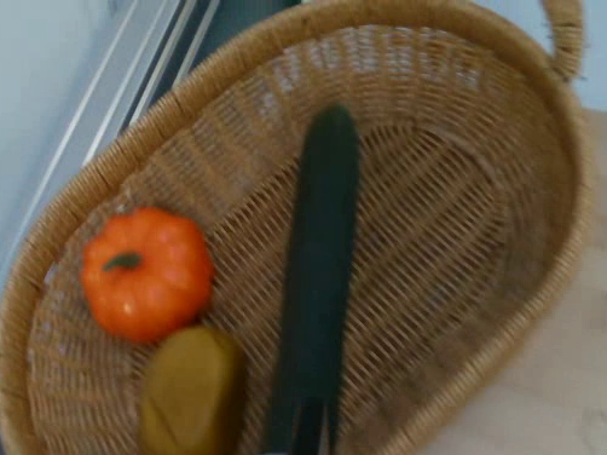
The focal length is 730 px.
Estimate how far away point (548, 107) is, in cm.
40.8
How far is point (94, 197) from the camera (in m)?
0.460
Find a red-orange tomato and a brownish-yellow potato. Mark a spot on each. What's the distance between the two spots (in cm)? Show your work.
Red-orange tomato: at (148, 272), depth ≈ 43.0 cm
Brownish-yellow potato: at (194, 405), depth ≈ 38.7 cm
Difference across the image ≈ 8.0 cm
Depth difference = 43.0 − 38.7 = 4.3 cm
Distance = √(difference across the image² + depth difference²) = √(8.0² + 4.3²) = 9.1 cm
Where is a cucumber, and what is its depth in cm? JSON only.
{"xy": [319, 292], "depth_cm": 39.5}
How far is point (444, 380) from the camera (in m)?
0.403
